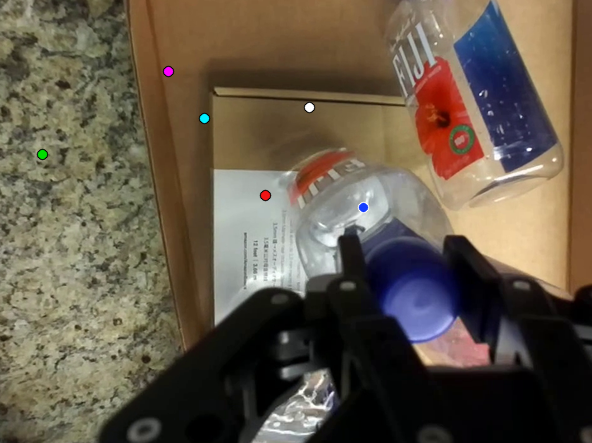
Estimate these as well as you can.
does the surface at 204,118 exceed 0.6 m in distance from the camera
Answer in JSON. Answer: {"estimate": false}
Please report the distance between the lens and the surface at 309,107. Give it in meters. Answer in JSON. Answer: {"estimate_m": 0.311}
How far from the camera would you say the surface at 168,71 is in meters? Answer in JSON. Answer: {"estimate_m": 0.320}
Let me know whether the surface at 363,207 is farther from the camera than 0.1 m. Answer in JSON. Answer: {"estimate": true}
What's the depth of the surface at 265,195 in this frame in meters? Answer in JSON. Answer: {"estimate_m": 0.319}
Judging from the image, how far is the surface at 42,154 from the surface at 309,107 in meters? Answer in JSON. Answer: {"estimate_m": 0.184}
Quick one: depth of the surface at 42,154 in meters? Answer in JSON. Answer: {"estimate_m": 0.326}
